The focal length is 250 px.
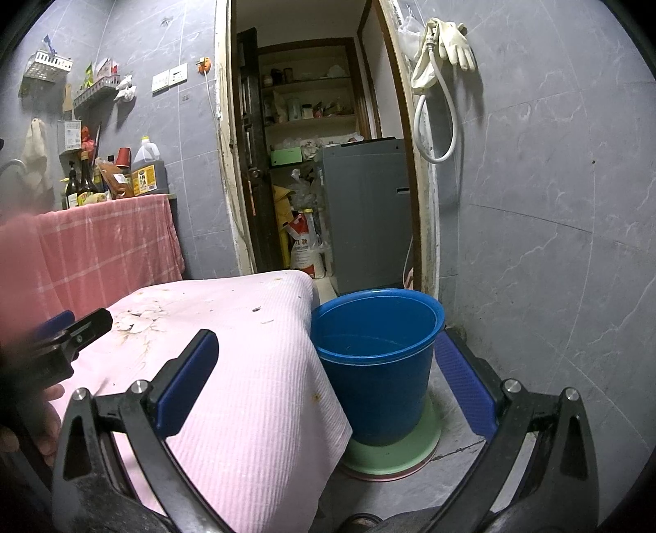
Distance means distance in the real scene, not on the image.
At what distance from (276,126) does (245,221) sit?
55.73 inches

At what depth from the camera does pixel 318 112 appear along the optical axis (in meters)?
1.916

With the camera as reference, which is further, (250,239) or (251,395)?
(250,239)

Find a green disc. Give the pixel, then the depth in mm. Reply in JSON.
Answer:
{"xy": [394, 455], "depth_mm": 424}

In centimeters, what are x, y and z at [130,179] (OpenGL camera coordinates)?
(-74.1, 31.2, -72.2)

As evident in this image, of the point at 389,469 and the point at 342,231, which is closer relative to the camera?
the point at 389,469

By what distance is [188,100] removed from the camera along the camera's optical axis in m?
0.719

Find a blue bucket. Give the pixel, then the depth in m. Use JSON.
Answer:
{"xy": [381, 361], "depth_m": 0.336}

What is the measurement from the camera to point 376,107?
1.683m

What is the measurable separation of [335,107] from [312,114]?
0.211 m

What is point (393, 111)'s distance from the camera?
140.3 centimetres

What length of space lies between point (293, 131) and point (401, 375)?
208.7 cm

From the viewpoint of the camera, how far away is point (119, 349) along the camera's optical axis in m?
0.251

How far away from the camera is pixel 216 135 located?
77.6 cm

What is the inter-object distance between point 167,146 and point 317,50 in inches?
71.85

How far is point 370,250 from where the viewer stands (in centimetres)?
130.4

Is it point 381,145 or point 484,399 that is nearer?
point 484,399

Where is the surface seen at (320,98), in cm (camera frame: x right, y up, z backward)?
(-2.3, 142.5, -188.3)

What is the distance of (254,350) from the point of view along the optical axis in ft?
0.853
